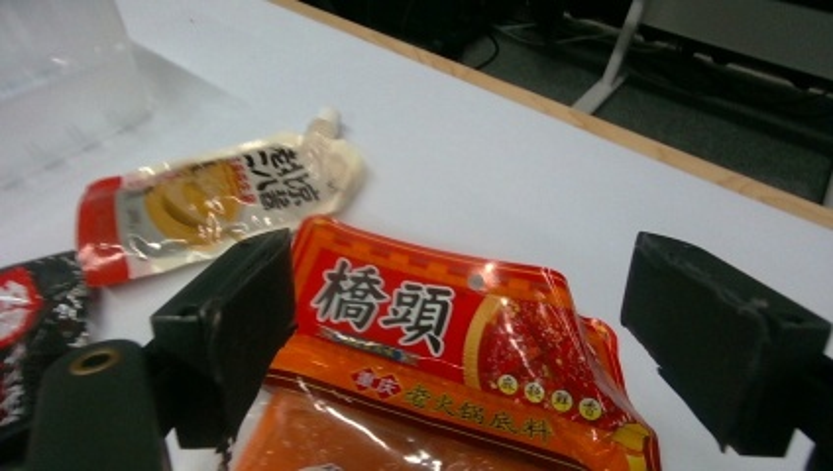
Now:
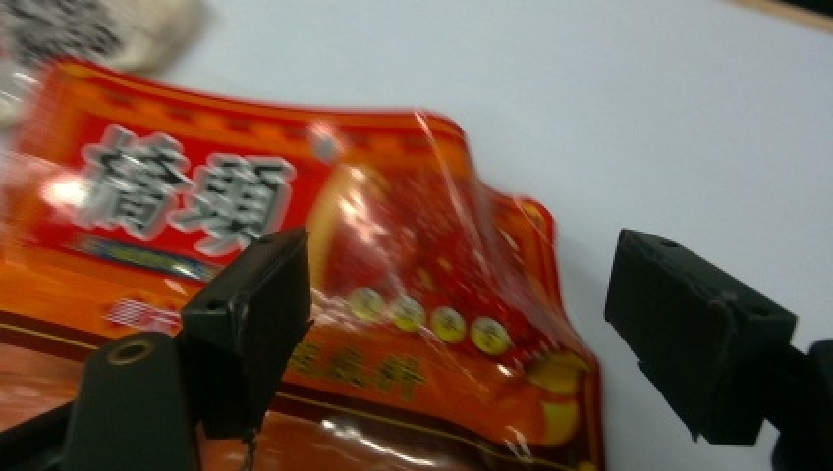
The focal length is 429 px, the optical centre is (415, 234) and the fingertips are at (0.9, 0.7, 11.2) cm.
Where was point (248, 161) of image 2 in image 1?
[427, 288]
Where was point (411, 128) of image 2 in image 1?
[536, 276]
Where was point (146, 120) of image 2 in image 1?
[361, 256]
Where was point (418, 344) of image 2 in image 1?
[545, 411]
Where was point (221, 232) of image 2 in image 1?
[410, 331]
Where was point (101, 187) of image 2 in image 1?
[334, 297]
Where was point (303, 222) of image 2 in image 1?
[464, 329]
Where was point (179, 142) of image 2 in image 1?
[382, 271]
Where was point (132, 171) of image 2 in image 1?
[352, 288]
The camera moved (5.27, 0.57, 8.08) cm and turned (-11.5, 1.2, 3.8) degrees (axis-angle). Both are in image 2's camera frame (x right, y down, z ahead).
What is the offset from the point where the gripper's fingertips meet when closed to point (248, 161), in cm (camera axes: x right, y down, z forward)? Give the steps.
Same point in image 1: (427, 288)
Lens distortion: small
Without the rotation = (427, 288) rotated by (11.5, -1.2, -3.8) degrees = (419, 201)
Disparity in x = 419 - 248 = 171 px
Pixels from centre = 419 - 415 = 4 px
Depth = (focal length * move right - pixels from centre * move ahead) / disparity = (429 * 5.27 - 4 * 8.08) / 171 = (2260.83 - 32.32) / 171 = 2228.51 / 171 = 13.0 cm
Right of the camera = (x - centre x) * depth / focal length = (248 - 415) * 13.0 / 429 = -5.1 cm
Down from the camera = (y - centre y) * depth / focal length = (161 - 234) * 13.0 / 429 = -2.2 cm
Offset = (right, down, depth) - fingertips = (-5.1, -2.2, 13.0) - (0.9, 0.7, 11.2) = (-6.0, -2.9, 1.8) cm
Between the fingers? no
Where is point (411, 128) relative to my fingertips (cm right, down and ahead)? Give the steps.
Same point in image 1: (536, 276)
Lens distortion: small
Without the rotation = (536, 276) rotated by (11.5, -1.2, -3.8) degrees = (526, 182)
Disparity in x = 526 - 411 = 115 px
Pixels from centre = 526 - 415 = 111 px
Depth = (focal length * move right - pixels from centre * move ahead) / disparity = (429 * 5.27 - 111 * 8.08) / 115 = (2260.83 - 896.88) / 115 = 1363.95 / 115 = 11.9 cm
Right of the camera = (x - centre x) * depth / focal length = (411 - 415) * 11.9 / 429 = -0.1 cm
Down from the camera = (y - centre y) * depth / focal length = (128 - 234) * 11.9 / 429 = -2.9 cm
Offset = (right, down, depth) - fingertips = (-0.1, -2.9, 11.9) - (0.9, 0.7, 11.2) = (-1.0, -3.6, 0.7) cm
Between the fingers? no
